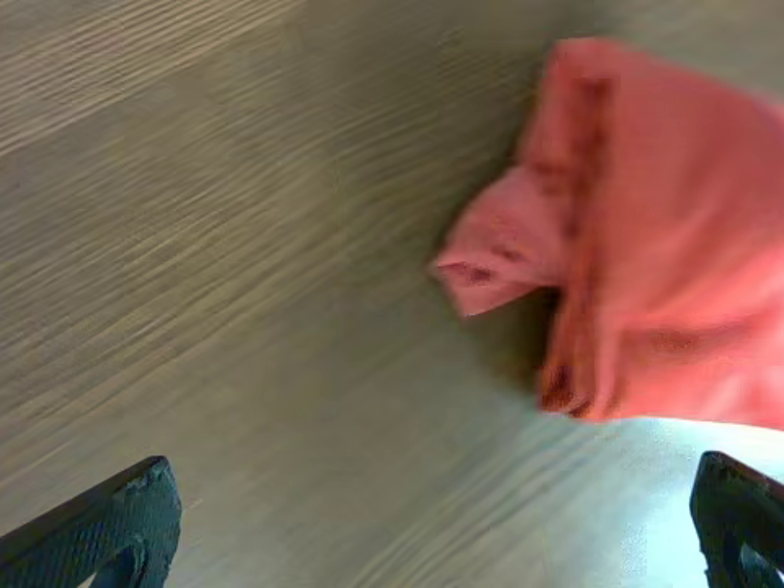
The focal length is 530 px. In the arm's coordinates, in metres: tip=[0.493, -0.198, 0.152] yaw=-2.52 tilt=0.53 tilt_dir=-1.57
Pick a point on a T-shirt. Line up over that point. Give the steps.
T-shirt: pixel (717, 245)
Spot straight below the gripper: (327, 355)
Gap right in the image: about 0.185 m
Gap up in the image: about 0.053 m
Image right, in the arm's axes = (cos(yaw), sin(yaw)) = (cos(-2.52), sin(-2.52)) = (-0.813, -0.582)
Image up, in the arm's axes = (-sin(yaw), cos(yaw)) = (0.582, -0.813)
Move = gap right * image right + gap up * image up = 0.185 * (-0.813, -0.582) + 0.053 * (0.582, -0.813) = (-0.120, -0.151) m
Goal = tip + move = (0.493, -0.198) + (-0.120, -0.151) = (0.373, -0.349) m
Length of the move = sqrt((-0.120)^2 + (-0.151)^2) = 0.193 m
Lined up before the move (within 0.02 m)? 0.193 >= 0.02, so no
